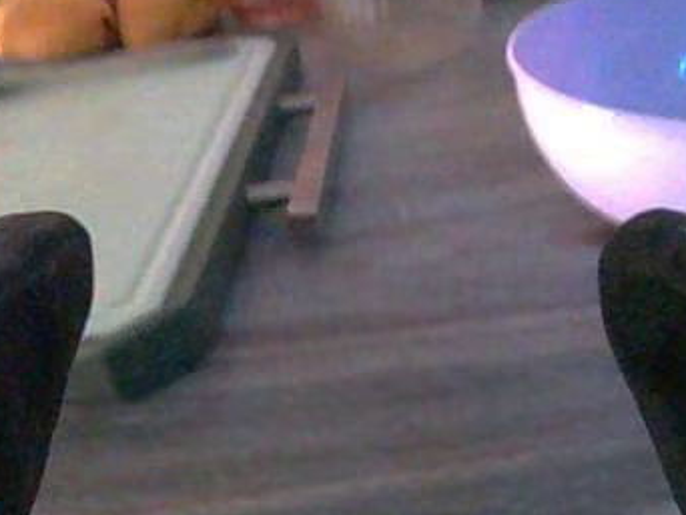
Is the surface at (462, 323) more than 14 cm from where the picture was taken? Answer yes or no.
yes

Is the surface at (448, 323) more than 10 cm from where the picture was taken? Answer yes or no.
yes

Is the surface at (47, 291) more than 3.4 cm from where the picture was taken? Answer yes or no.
yes

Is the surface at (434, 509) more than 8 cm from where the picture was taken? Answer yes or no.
yes

